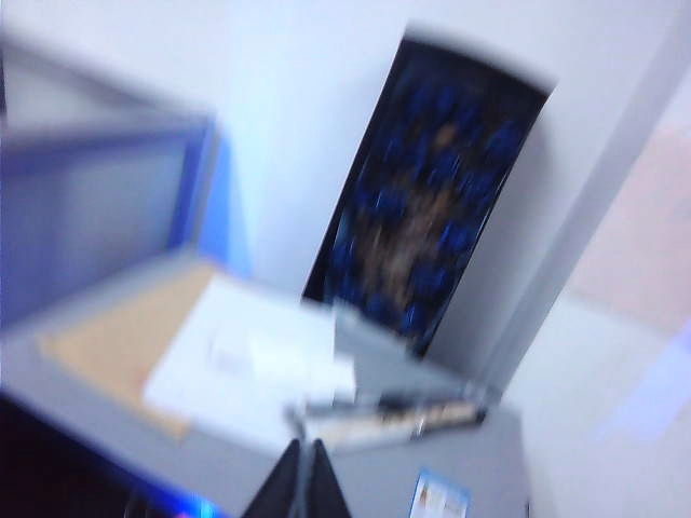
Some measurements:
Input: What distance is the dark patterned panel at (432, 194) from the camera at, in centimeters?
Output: 73.2 centimeters.
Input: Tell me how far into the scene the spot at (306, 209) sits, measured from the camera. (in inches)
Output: 35.0 inches.
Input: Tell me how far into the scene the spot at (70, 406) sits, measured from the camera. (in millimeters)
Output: 357 millimeters.
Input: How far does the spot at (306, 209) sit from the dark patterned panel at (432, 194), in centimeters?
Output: 25.7 centimeters.
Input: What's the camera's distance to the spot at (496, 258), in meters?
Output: 0.820 meters.
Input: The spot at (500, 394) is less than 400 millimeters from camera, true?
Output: No.
